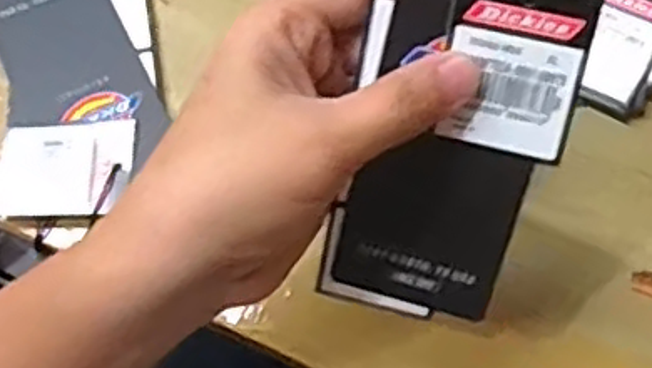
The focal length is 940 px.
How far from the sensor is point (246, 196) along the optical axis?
236 mm

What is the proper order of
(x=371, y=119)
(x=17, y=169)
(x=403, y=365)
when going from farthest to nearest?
(x=17, y=169), (x=403, y=365), (x=371, y=119)

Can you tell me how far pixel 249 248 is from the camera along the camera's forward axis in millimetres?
242

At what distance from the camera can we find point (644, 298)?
333 mm

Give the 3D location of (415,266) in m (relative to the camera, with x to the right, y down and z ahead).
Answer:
(0.027, 0.025, 0.287)

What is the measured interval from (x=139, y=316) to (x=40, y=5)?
0.19 metres

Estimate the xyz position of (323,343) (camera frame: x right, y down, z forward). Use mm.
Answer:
(-1, 56, 331)

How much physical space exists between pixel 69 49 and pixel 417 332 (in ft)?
0.58

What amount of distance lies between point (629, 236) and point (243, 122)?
17.2 cm

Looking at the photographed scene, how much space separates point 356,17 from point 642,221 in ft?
0.50

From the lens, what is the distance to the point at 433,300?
0.29m

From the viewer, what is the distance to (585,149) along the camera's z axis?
35.3 centimetres

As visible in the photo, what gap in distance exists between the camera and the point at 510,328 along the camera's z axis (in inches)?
12.97

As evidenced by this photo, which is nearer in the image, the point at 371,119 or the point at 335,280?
the point at 371,119

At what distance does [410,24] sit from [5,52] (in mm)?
199

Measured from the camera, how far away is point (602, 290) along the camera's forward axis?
0.34m

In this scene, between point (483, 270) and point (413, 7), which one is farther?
point (483, 270)

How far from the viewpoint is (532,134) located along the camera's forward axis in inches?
10.16

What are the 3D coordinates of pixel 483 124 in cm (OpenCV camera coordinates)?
(4.4, -1.6, 26.0)

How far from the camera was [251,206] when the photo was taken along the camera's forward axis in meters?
0.24

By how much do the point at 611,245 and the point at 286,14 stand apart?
161 millimetres

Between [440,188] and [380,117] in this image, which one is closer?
[380,117]

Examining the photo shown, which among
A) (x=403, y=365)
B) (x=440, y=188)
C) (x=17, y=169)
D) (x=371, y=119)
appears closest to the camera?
(x=371, y=119)
